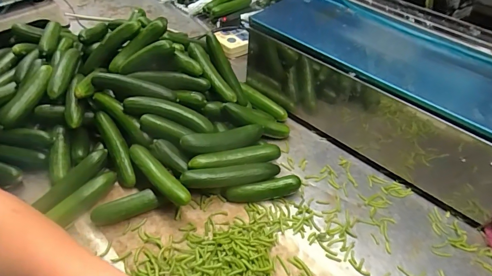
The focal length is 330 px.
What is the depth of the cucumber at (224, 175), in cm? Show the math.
Edge pixels: (179, 181), (280, 170)
Physical size ≈ 15.6 cm
Apparent size = √((280 − 179)² + (181 − 170)²) = 102 px
Distance from the camera = focal length × physical size ÷ apparent size = 330 × 15.6 ÷ 102 = 50.5 cm
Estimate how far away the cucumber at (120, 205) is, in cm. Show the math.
Edge pixels: (90, 220), (157, 197)
Physical size ≈ 10.4 cm
Apparent size = √((157 − 90)² + (220 − 197)²) = 71 px
Distance from the camera = focal length × physical size ÷ apparent size = 330 × 10.4 ÷ 71 = 48.3 cm
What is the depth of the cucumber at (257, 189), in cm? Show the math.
Edge pixels: (225, 198), (301, 182)
Physical size ≈ 12.3 cm
Apparent size = √((301 − 225)² + (198 − 182)²) = 78 px
Distance from the camera = focal length × physical size ÷ apparent size = 330 × 12.3 ÷ 78 = 52.0 cm
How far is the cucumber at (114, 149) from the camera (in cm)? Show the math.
Edge pixels: (101, 111), (132, 187)
Physical size ≈ 13.3 cm
Apparent size = √((132 − 101)² + (187 − 111)²) = 82 px
Distance from the camera = focal length × physical size ÷ apparent size = 330 × 13.3 ÷ 82 = 53.5 cm
